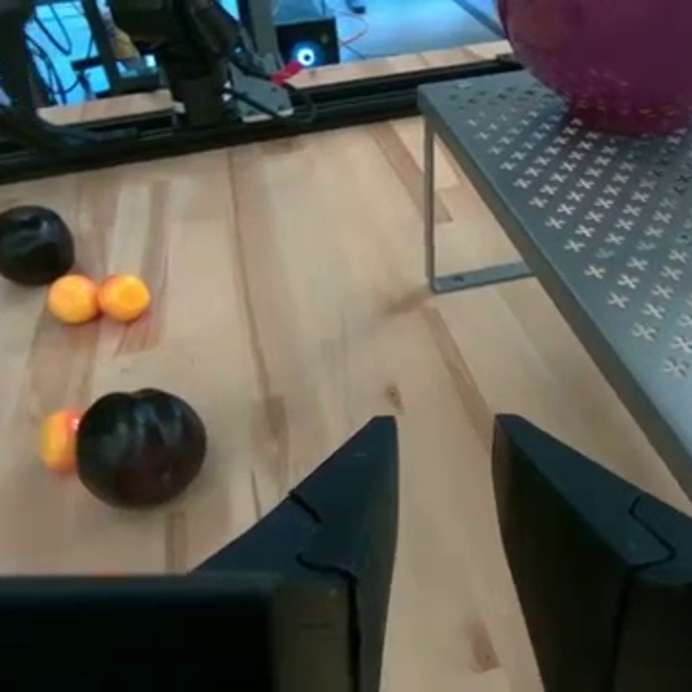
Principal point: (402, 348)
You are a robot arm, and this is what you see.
In cm, what are the coordinates of the dark ball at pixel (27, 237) in a camera-aligned frame (x right, y up, z backward) whose origin is the gripper's fingertip point?

(-27.3, 9.5, -33.1)

